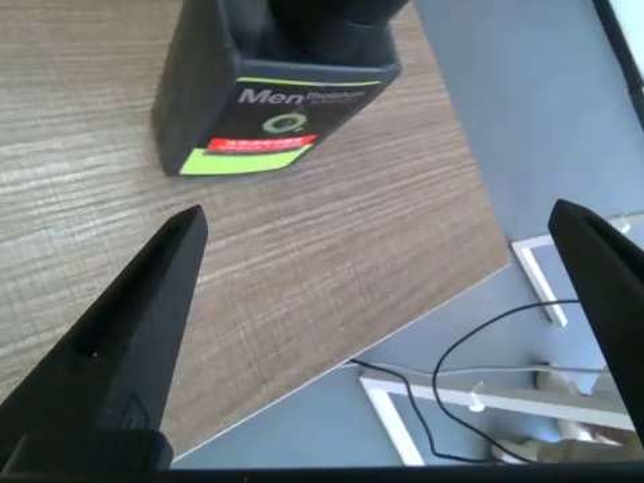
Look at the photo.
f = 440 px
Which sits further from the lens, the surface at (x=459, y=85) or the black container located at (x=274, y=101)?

The surface at (x=459, y=85)

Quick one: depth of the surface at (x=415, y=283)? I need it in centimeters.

About 25.7 centimeters

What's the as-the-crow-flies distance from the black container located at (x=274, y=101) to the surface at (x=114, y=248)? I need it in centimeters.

About 9.5 centimeters

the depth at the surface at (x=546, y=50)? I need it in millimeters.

About 2177 millimeters

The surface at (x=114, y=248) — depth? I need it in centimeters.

About 18.3 centimeters

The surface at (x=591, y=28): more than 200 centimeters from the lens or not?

Yes

